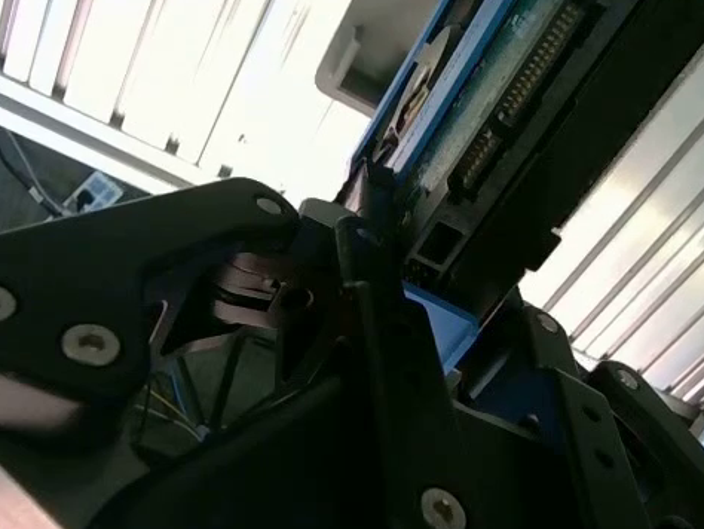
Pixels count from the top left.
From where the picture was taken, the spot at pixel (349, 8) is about 0.365 m away.
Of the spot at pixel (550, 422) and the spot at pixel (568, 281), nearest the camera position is the spot at pixel (550, 422).
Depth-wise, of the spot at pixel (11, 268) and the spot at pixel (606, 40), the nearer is the spot at pixel (11, 268).
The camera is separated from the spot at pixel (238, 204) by 0.111 m.
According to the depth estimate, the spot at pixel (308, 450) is 0.076 m from the camera.
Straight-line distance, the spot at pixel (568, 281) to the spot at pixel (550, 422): 0.400 m.
